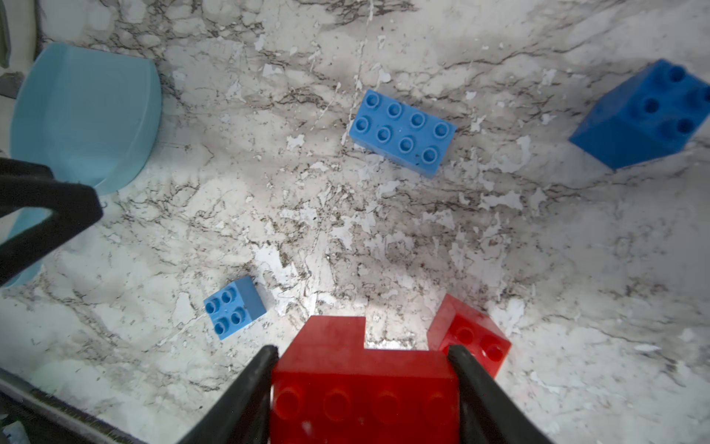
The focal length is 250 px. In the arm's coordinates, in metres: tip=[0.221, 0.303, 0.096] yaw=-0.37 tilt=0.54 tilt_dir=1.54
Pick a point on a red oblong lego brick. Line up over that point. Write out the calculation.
Red oblong lego brick: pixel (361, 384)
Spot straight below the gripper: (358, 363)
Offset right in the picture ≈ 0.006 m
Offset up in the picture ≈ 0.008 m (measured in the arm's xy plane; from this camera angle, the point appears below the landing spot)
Picture right, in the arm's axes = (cos(yaw), sin(yaw)) = (cos(-0.37), sin(-0.37)) = (0.932, -0.362)
Picture up, in the arm's axes = (-sin(yaw), cos(yaw)) = (0.362, 0.932)
Move = offset right × picture right + offset up × picture up = 0.006 × (0.932, -0.362) + 0.008 × (0.362, 0.932) = (0.008, 0.005) m
Goal = tip + move = (0.221, 0.303) + (0.008, 0.005) = (0.229, 0.308) m
Length of the move = √(0.008² + 0.005²) = 0.009 m
Lined up to begin with (within 0.02 m)? 0.009 < 0.02, so yes
